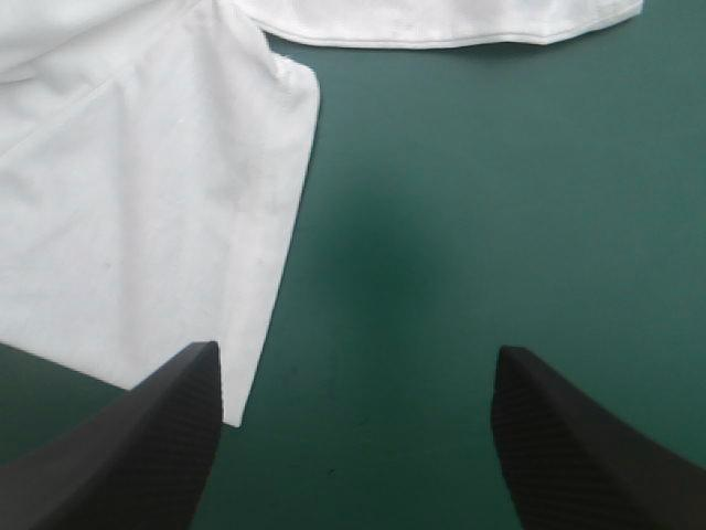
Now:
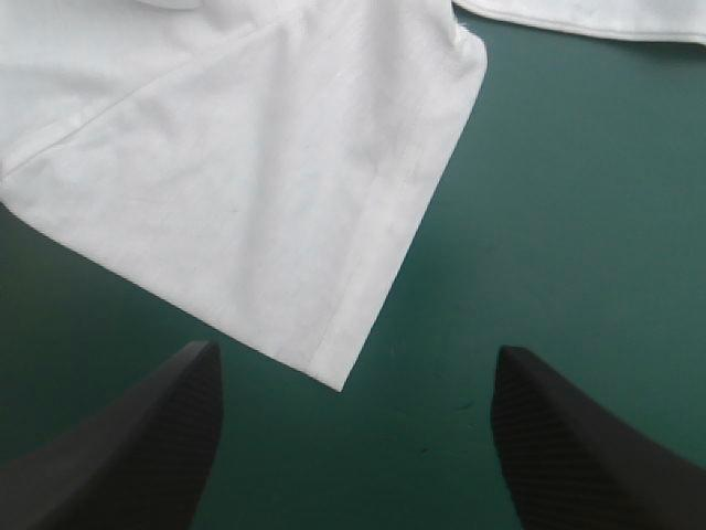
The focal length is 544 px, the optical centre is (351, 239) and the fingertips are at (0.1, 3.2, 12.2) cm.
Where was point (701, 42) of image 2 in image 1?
[509, 40]
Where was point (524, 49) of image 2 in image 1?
[353, 70]
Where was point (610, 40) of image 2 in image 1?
[433, 50]
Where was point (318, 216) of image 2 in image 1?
[188, 259]
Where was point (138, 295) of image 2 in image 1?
[33, 362]
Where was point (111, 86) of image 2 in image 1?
out of view
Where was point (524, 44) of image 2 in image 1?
[352, 66]
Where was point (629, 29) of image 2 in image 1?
[447, 37]
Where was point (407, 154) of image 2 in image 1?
[262, 186]
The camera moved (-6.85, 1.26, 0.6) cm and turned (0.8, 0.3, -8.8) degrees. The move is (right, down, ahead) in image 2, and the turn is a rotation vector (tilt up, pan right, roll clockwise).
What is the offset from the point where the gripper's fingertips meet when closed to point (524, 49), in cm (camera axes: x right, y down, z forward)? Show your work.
In image 1: (353, 70)
Lens distortion: small
Without the rotation = (353, 70) rotated by (-0.8, -0.3, 8.8) degrees = (375, 80)
Disparity in x = 375 - 524 = -149 px
Pixels from centre = 375 - 351 = 24 px
Depth = (focal length × move right - pixels from centre × move ahead) / disparity = (544 × (-6.85) - 24 × 0.6) / (-149) = (-3726.4 - 14.4) / (-149) = -3740.8 / (-149) = 25.1 cm
Right of the camera = (x - centre x) × depth / focal length = (524 - 351) × 25.1 / 544 = 8.0 cm
Down from the camera = (y - centre y) × depth / focal length = (49 - 239) × 25.1 / 544 = -8.8 cm
Offset = (right, down, depth) - fingertips = (8.0, -8.8, 25.1) - (0.1, 3.2, 12.2) = (7.9, -12.0, 12.9) cm
Is that point where the fingertips would close? no
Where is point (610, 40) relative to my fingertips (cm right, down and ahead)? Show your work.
In image 1: (433, 50)
Lens distortion: small
Without the rotation = (433, 50) rotated by (-0.8, -0.3, 8.8) degrees = (457, 73)
Disparity in x = 457 - 610 = -153 px
Pixels from centre = 457 - 351 = 106 px
Depth = (focal length × move right - pixels from centre × move ahead) / disparity = (544 × (-6.85) - 106 × 0.6) / (-153) = (-3726.4 - 63.6) / (-153) = -3790 / (-153) = 24.8 cm
Right of the camera = (x - centre x) × depth / focal length = (610 - 351) × 24.8 / 544 = 11.8 cm
Down from the camera = (y - centre y) × depth / focal length = (40 - 239) × 24.8 / 544 = -9.1 cm
Offset = (right, down, depth) - fingertips = (11.8, -9.1, 24.8) - (0.1, 3.2, 12.2) = (11.7, -12.3, 12.6) cm
Is that point where the fingertips would close? no
